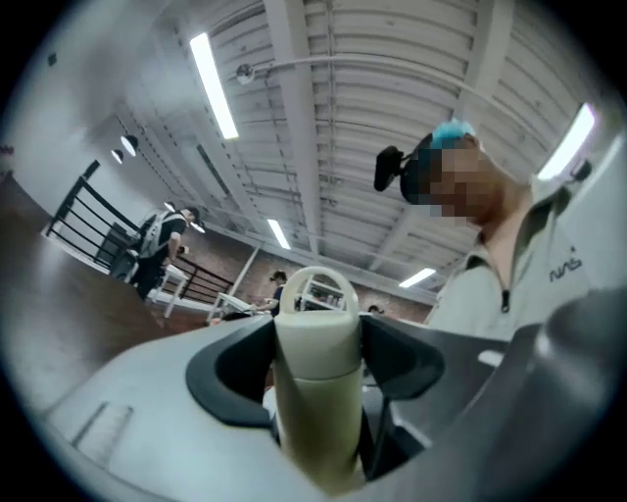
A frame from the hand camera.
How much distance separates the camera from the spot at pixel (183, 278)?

Its depth is about 168.0 cm.

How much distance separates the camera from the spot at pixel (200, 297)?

Its depth is about 288.4 cm.

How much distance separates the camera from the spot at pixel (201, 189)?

Its depth is about 322.7 cm.

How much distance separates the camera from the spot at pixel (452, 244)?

Its depth is about 206.8 cm.

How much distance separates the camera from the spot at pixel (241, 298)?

Its depth is about 362.1 cm.

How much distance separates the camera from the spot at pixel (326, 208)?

Its depth is about 258.4 cm.

